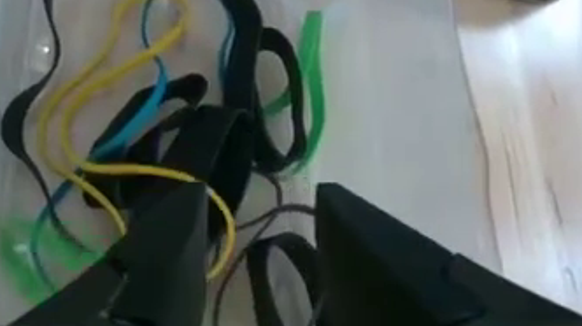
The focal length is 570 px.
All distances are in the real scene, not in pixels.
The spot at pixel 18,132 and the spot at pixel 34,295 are 5.6 cm apart.
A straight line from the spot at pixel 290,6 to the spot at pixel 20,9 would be 11.7 cm long.
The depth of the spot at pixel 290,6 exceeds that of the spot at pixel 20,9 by 5.2 cm.
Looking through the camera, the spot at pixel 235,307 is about 21.6 cm away.
